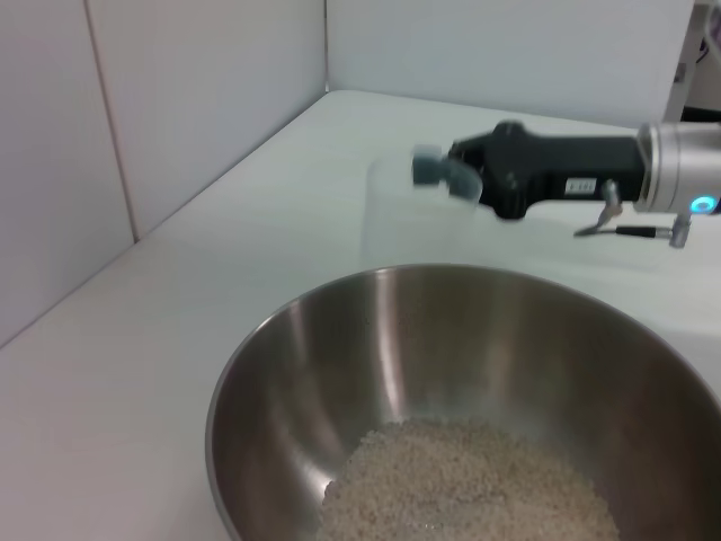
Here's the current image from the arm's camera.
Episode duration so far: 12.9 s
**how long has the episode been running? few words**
12.9 s

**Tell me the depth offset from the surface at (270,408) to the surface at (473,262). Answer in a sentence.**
I'd say 0.206 m.

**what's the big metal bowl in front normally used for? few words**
Mixing or holding food

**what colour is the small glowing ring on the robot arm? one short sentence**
The glowing ring is blue.

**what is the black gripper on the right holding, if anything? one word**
Cup

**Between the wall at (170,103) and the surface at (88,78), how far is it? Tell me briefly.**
Somewhere around 0.098 m.

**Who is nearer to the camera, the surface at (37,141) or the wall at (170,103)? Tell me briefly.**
Closer: the surface at (37,141)

